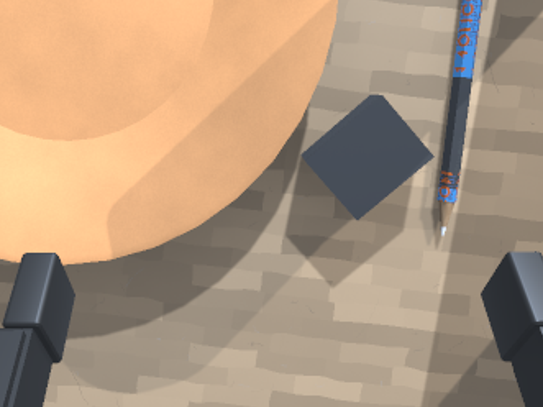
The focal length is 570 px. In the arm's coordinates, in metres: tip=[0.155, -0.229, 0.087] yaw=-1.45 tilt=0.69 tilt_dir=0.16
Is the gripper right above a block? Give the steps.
Block: at (366, 155)
Going straight down, the gripper lands at: (270, 196)
Error right in the picture ≈ 0.035 m
Error up in the picture ≈ 0.020 m
Picture right, in the arm's axes = (cos(yaw), sin(yaw)) = (cos(-1.45), sin(-1.45)) = (0.121, -0.993)
Picture up, in the arm's axes = (-sin(yaw), cos(yaw)) = (0.993, 0.121)
Move = error right × picture right + error up × picture up = 0.035 × (0.121, -0.993) + 0.020 × (0.993, 0.121) = (0.024, -0.032) m
Goal = tip + move = (0.155, -0.229) + (0.024, -0.032) = (0.179, -0.261) m
Length of the move = √(0.024² + (-0.032)²) = 0.040 m
Lined up (within 0.02 m)? 0.040 ≥ 0.02, so no
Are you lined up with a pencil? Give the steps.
Pencil: at (466, 50)
Going straight down, the gripper lands at: (270, 196)
Error right in the picture ≈ 0.074 m
Error up in the picture ≈ 0.059 m
Picture right, in the arm's axes = (cos(yaw), sin(yaw)) = (cos(-1.45), sin(-1.45)) = (0.121, -0.993)
Picture up, in the arm's axes = (-sin(yaw), cos(yaw)) = (0.993, 0.121)
Move = error right × picture right + error up × picture up = 0.074 × (0.121, -0.993) + 0.059 × (0.993, 0.121) = (0.068, -0.066) m
Goal = tip + move = (0.155, -0.229) + (0.068, -0.066) = (0.223, -0.295) m
Length of the move = √(0.068² + (-0.066)²) = 0.095 m
Lined up (within 0.02 m)? 0.095 ≥ 0.02, so no
